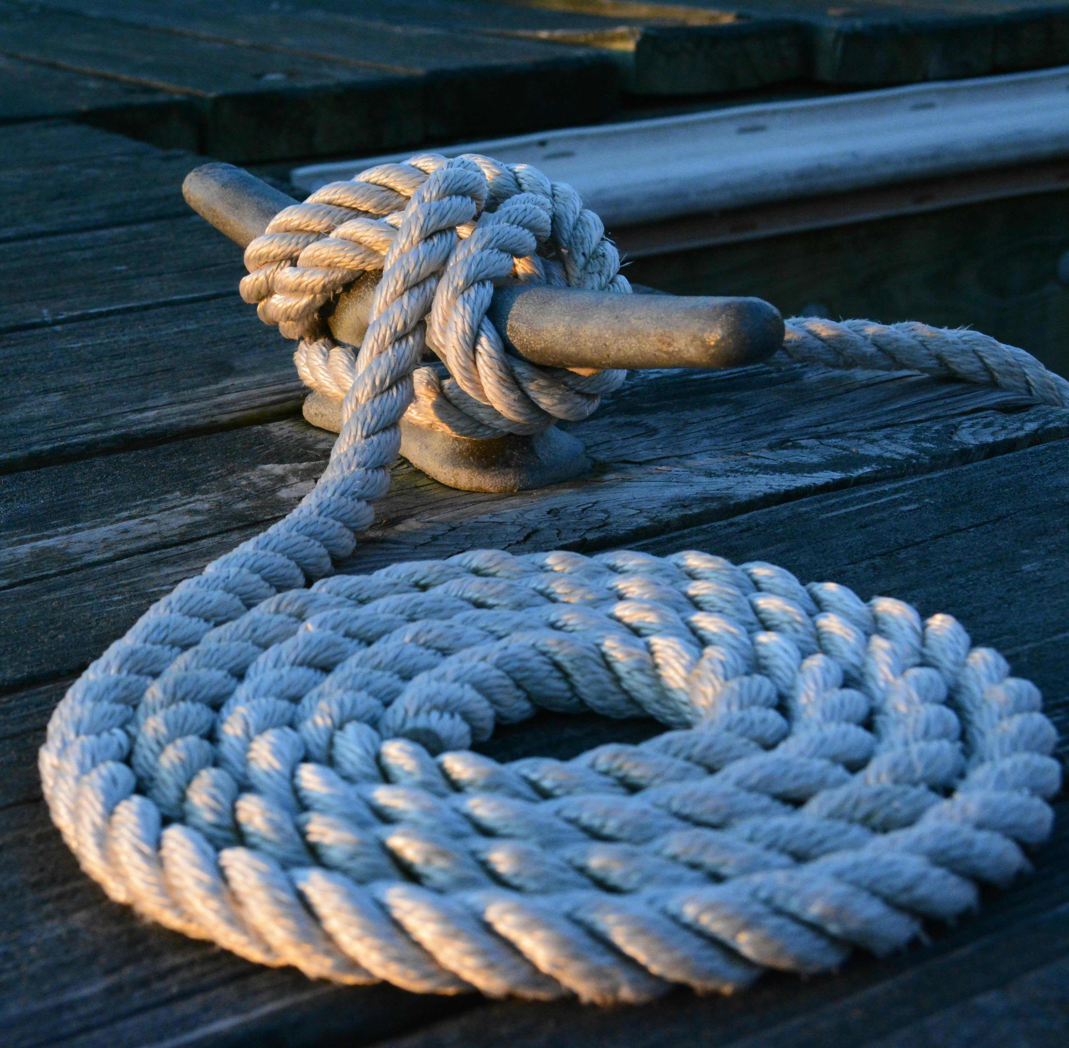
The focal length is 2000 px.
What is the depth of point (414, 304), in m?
0.81
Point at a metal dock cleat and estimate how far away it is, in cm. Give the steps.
Position in the image: (524, 334)
Edge pixels: (186, 198), (768, 356)
Size in the image = √((768 − 186)² + (356 − 198)²) = 603 px
Physical size ≈ 24.3 cm
Depth = focal length × physical size / size in the image = 2000 × 24.3 / 603 = 80.6 cm
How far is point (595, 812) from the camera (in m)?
0.62
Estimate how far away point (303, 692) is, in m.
0.69
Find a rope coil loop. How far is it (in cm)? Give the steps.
Position in the image: (421, 665)
Edge pixels: (189, 582), (1012, 874)
Size in the image = √((1012 − 189)² + (874 − 582)²) = 873 px
Physical size ≈ 28.6 cm
Depth = focal length × physical size / size in the image = 2000 × 28.6 / 873 = 65.5 cm
